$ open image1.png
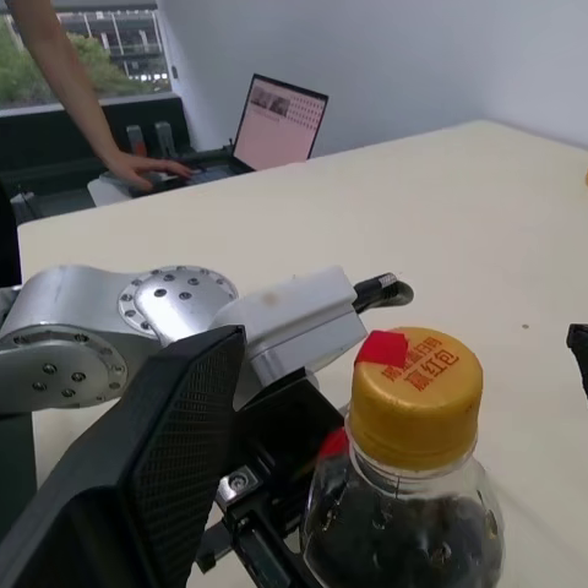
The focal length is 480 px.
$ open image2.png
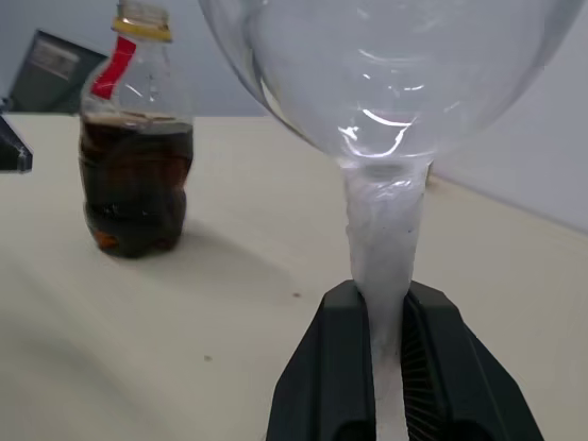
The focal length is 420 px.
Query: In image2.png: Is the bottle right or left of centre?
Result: left
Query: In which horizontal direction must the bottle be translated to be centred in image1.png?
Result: left
